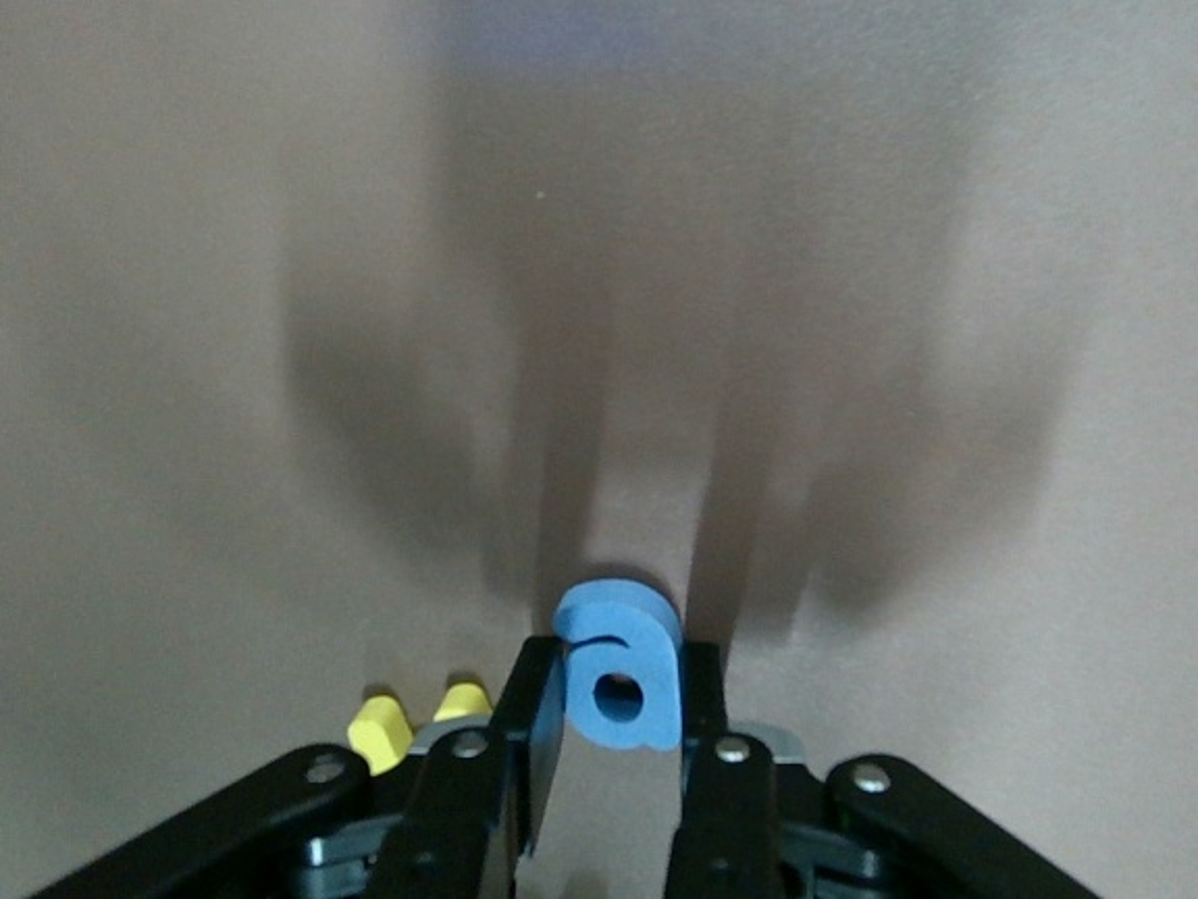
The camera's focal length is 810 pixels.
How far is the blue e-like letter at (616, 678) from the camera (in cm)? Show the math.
Real size ~ 3.2 cm
Edge pixels: (616, 579), (616, 750)
Size in pixels = 750 - 579 = 171 px
Distance = focal length * real size / size in pixels = 810 * 3.2 / 171 = 15.2 cm
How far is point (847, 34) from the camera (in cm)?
12.2
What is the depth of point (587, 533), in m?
0.154
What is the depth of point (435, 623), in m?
0.165
